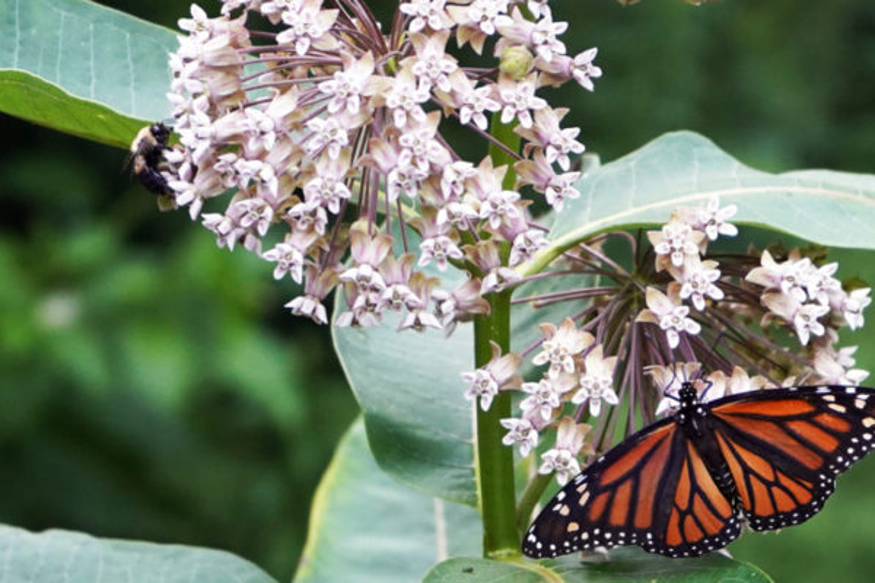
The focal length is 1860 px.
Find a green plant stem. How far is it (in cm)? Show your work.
Position in the image: (490, 420)
Edge pixels: (495, 556), (499, 118)
Size in pixels = sqrt((499 - 495)^2 + (556 - 118)^2) = 438 px
Physical size ≈ 9.9 cm
Distance = focal length * physical size / size in pixels = 1860 * 9.9 / 438 = 42.0 cm
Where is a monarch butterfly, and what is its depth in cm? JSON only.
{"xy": [721, 470], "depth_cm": 42.2}
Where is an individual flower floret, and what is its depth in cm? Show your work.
Position in the image: (492, 378)
Edge pixels: (468, 400), (516, 354)
Size in pixels = sqrt((516 - 468)^2 + (400 - 354)^2) = 66 px
Physical size ≈ 1.4 cm
Distance = focal length * physical size / size in pixels = 1860 * 1.4 / 66 = 39.5 cm
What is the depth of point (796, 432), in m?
0.422
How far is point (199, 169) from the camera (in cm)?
39.7
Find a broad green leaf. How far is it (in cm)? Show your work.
Position in the image: (428, 392)
Edge pixels: (381, 465), (535, 282)
Size in pixels = sqrt((535 - 381)^2 + (465 - 282)^2) = 239 px
Physical size ≈ 6.0 cm
Distance = focal length * physical size / size in pixels = 1860 * 6.0 / 239 = 46.7 cm
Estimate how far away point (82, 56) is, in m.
0.446
